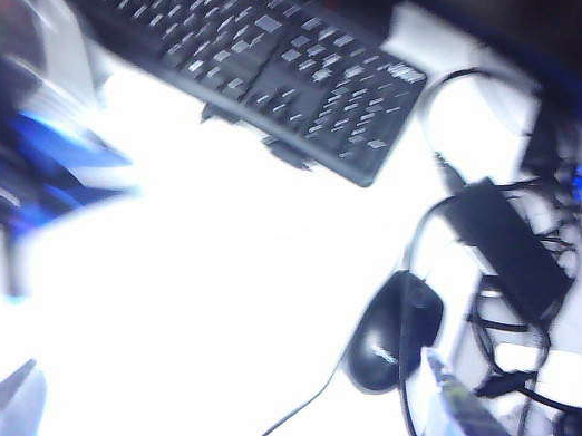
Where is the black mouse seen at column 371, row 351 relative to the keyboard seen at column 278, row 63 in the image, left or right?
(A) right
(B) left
A
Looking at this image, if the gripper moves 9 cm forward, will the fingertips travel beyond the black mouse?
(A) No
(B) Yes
A
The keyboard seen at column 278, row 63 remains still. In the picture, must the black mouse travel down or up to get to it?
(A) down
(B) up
B
